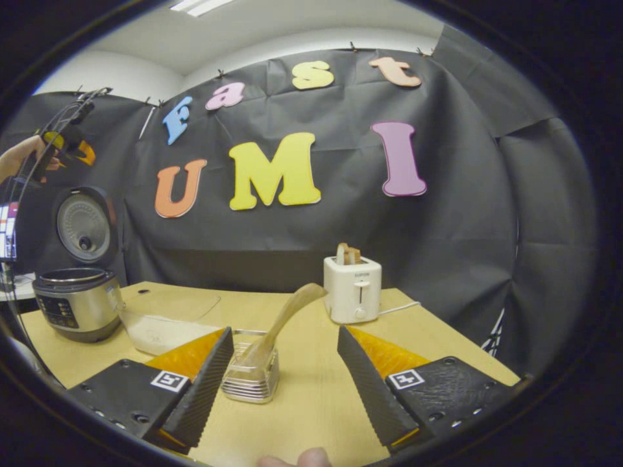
Quick one: depth of point (278, 301)? In inches, please. Answer in JSON. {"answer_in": 25.5}
Distance of the wooden table at (310, 402) from the lens? In inches, please. Answer in JSON. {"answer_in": 8.0}
Out of the white toaster at (353, 289) and point (141, 263), which one is the farther away? Answer in JSON. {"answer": "point (141, 263)"}
How far back from the lens is point (231, 257)? In inches, please. Answer in JSON. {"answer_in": 29.5}
